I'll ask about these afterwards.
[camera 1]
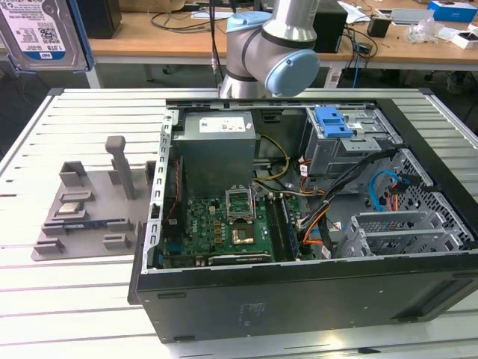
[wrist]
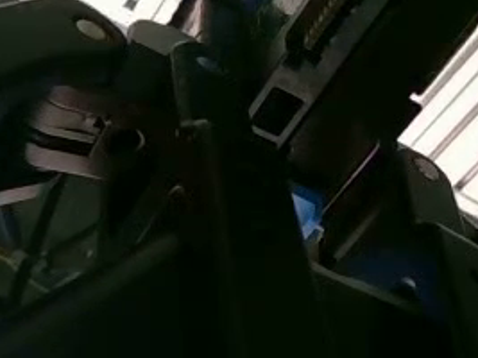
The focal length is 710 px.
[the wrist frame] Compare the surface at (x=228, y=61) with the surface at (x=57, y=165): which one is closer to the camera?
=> the surface at (x=57, y=165)
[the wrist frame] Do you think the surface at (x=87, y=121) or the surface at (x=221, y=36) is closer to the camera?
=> the surface at (x=87, y=121)
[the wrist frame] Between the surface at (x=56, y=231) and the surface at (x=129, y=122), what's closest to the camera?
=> the surface at (x=129, y=122)
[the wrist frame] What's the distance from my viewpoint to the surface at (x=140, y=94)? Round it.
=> 11 cm
